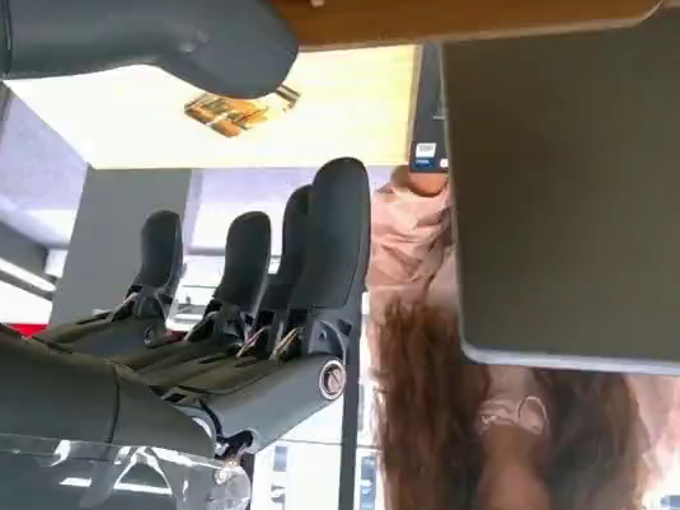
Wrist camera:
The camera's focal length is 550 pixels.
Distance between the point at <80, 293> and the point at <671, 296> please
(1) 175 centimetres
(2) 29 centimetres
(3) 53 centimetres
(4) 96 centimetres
4
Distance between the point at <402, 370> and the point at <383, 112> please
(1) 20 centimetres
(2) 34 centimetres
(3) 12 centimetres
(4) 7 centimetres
2
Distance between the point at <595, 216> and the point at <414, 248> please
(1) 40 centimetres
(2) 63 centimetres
2
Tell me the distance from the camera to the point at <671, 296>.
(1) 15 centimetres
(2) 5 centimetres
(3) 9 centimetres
1
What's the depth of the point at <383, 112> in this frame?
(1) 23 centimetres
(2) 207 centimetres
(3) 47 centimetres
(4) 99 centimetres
3
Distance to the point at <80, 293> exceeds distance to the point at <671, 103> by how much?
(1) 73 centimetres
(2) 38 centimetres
1
